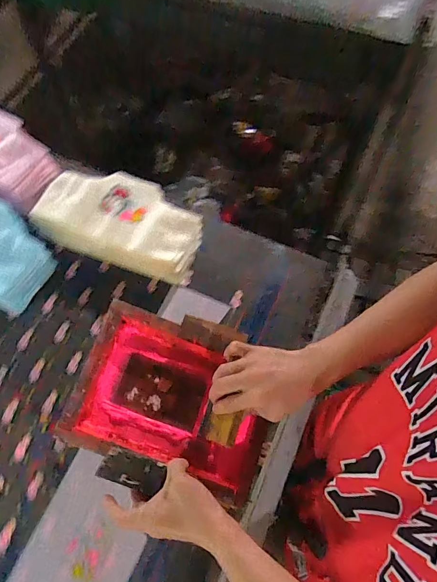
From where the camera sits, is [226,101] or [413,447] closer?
[413,447]

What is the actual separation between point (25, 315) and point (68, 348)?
0.328 ft

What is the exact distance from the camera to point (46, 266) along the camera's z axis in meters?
0.640

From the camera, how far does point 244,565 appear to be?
35.9cm

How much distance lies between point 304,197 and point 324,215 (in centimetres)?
12.4

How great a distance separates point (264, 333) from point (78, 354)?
33.1 centimetres

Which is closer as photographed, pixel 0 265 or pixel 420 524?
pixel 420 524

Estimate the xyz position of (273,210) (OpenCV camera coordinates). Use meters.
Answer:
(0.240, -0.349, 1.722)

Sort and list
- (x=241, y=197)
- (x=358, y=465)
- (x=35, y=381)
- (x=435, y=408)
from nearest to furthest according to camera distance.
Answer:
(x=435, y=408) → (x=358, y=465) → (x=35, y=381) → (x=241, y=197)

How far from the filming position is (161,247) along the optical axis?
63.5 centimetres

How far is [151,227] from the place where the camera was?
2.113 ft

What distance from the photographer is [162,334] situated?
0.543 meters

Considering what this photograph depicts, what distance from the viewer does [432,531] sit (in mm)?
252

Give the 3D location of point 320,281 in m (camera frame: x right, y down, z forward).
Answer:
(0.189, -0.013, 0.706)

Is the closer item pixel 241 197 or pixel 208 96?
pixel 241 197

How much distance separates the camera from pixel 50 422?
1.859 ft

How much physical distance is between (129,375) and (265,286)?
0.308m

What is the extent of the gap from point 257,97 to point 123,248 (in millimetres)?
1580

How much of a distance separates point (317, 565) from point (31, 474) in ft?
1.465

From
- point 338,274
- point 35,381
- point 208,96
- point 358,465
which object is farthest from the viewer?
point 208,96

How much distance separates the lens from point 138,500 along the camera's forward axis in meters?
0.422

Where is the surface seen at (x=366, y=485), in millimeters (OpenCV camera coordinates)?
(146, 193, 352)

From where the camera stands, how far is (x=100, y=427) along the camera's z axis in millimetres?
487
